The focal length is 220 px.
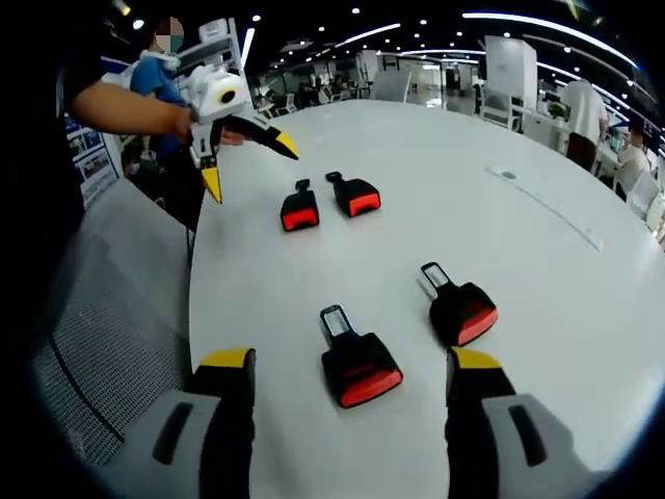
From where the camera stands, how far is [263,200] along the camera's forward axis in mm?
382

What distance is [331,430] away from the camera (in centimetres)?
12.4

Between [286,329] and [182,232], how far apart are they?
302 millimetres

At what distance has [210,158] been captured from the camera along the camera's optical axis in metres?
0.23

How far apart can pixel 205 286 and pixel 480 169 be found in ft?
1.74

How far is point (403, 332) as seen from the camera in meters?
0.17

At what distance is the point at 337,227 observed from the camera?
28.8 centimetres

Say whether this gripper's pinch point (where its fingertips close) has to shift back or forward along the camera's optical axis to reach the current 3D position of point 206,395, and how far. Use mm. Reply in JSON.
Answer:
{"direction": "back", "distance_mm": 67}

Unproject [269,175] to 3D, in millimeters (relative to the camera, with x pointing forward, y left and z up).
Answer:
(468, 165, 183)

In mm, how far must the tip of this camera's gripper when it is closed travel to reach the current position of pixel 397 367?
38

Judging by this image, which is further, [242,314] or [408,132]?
[408,132]

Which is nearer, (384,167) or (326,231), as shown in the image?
(326,231)

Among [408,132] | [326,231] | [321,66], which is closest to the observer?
[326,231]

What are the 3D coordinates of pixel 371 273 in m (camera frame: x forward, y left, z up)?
(0.226, -0.032, -0.021)

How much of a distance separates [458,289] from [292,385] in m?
0.16

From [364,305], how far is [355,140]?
20.18 inches

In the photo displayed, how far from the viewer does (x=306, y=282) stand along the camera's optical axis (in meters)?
0.23

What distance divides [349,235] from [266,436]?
23.7 centimetres

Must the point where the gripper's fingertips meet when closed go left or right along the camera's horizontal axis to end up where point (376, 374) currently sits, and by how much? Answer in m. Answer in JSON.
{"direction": "right", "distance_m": 0.020}

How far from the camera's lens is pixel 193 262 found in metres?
0.29

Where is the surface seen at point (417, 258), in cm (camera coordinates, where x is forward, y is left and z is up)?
(23.1, -8.4, -0.5)

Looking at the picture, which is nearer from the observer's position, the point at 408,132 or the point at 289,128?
the point at 408,132

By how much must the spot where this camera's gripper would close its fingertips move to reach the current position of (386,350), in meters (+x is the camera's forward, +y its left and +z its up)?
(0.016, -0.028, -0.006)

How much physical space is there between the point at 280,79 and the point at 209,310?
22.952 ft

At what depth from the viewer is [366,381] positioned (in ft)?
0.42

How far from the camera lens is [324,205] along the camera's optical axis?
333 millimetres

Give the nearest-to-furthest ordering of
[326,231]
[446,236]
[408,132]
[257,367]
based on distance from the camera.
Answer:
[257,367] < [446,236] < [326,231] < [408,132]
